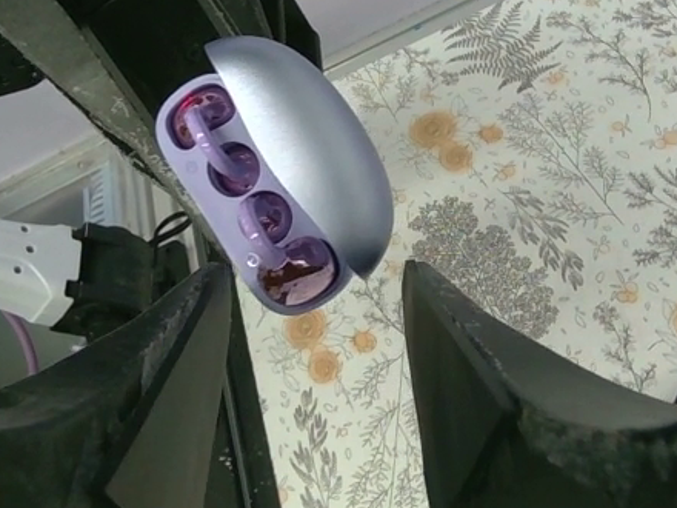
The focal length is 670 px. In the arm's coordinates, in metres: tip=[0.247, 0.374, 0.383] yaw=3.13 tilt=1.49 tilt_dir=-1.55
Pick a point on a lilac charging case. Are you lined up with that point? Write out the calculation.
Lilac charging case: at (314, 163)
Where the gripper would land if it went straight down: (326, 289)
Error right in the image ≈ 0.009 m
Error up in the image ≈ 0.013 m
Image right, in the arm's axes = (cos(yaw), sin(yaw)) = (cos(3.13), sin(3.13)) = (-1.000, 0.012)
Image up, in the arm's axes = (-sin(yaw), cos(yaw)) = (-0.012, -1.000)
Move = error right · image right + error up · image up = 0.009 · (-1.000, 0.012) + 0.013 · (-0.012, -1.000) = (-0.009, -0.013) m
Goal = tip + move = (0.247, 0.374) + (-0.009, -0.013) = (0.238, 0.361) m
Length of the move = √((-0.009)² + (-0.013)²) = 0.016 m
Lined up (within 0.02 m)? 0.016 < 0.02, so yes
